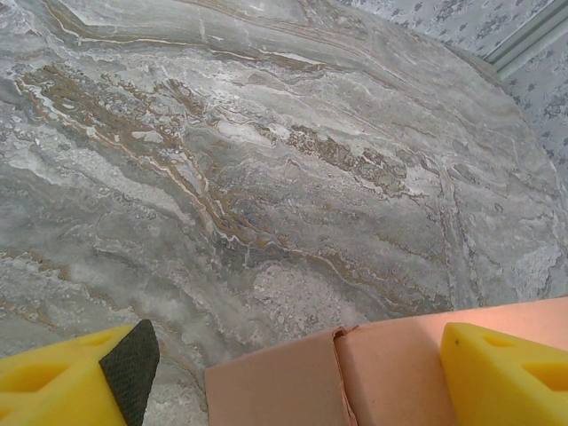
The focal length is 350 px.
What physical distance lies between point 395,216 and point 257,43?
18.0 centimetres

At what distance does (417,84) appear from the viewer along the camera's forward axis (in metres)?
0.405

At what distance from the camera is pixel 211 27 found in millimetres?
266

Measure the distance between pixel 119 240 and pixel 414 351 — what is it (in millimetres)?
138

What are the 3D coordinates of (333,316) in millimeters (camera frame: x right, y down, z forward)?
(27, 61, 208)

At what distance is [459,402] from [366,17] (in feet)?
1.449

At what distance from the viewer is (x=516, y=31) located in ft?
1.949

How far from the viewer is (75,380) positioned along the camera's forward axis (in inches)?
2.48

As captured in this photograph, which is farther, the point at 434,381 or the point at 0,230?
the point at 0,230

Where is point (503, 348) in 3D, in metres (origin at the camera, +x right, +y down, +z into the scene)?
(0.046, 0.029, 0.074)

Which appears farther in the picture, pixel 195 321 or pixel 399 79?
pixel 399 79

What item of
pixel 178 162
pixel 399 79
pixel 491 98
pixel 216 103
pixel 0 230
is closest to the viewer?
pixel 0 230

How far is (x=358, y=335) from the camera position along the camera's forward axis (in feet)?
0.288

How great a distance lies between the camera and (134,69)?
0.699 feet

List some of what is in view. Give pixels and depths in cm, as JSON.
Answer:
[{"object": "paper box", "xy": [354, 377], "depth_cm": 8.3}]

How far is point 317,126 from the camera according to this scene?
0.278 metres

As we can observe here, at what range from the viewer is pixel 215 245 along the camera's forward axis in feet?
0.622

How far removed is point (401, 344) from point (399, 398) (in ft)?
0.043
